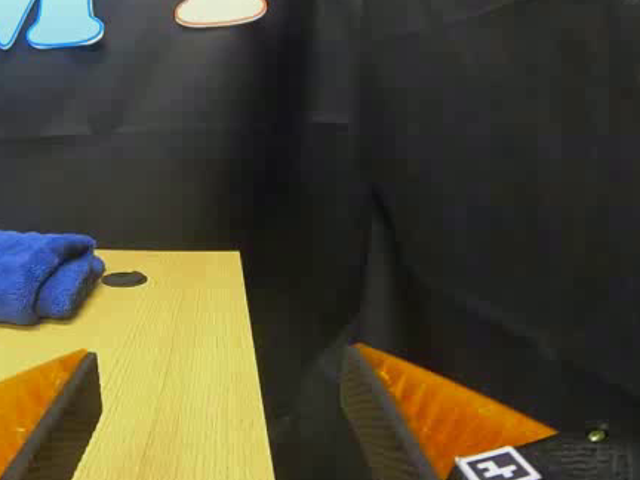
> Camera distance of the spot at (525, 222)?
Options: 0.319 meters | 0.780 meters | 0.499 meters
0.499 meters
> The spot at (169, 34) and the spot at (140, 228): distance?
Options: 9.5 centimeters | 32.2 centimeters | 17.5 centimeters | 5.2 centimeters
32.2 centimeters
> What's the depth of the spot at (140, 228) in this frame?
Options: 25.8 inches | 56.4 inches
25.8 inches
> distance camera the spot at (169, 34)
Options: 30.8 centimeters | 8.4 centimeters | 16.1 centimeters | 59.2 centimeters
59.2 centimeters
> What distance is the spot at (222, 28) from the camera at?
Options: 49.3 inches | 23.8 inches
23.8 inches
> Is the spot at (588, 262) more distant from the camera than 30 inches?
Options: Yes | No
No
